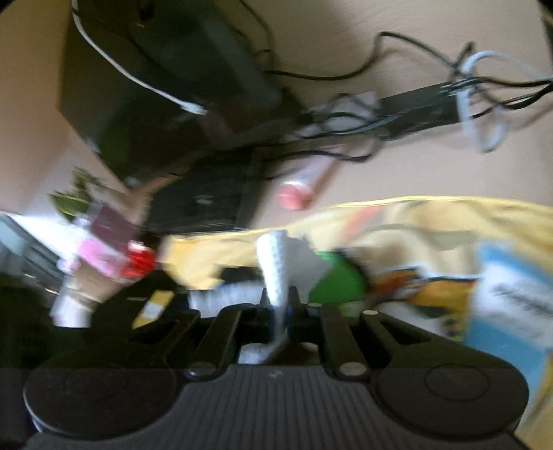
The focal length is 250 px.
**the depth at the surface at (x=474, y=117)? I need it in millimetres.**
About 227 millimetres.

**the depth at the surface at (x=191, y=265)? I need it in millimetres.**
About 414 millimetres.

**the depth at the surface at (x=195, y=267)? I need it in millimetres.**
About 404 millimetres.

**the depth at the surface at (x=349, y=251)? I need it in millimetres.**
About 249 millimetres.

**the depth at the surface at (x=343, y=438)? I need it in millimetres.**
About 35 millimetres.

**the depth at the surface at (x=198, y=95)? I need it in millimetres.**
About 294 millimetres.

